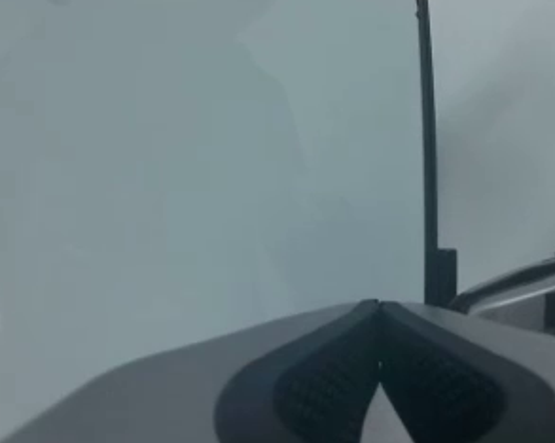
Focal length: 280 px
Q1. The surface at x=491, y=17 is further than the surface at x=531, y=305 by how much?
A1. about 11.9 in

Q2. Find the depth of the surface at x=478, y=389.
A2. about 2.1 in

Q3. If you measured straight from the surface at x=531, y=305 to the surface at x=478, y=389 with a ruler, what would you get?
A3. about 4.3 in

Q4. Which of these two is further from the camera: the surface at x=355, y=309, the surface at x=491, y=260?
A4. the surface at x=491, y=260

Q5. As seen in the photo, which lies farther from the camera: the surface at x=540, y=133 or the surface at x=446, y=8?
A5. the surface at x=446, y=8

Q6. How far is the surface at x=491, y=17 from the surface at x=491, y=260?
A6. about 22.4 in

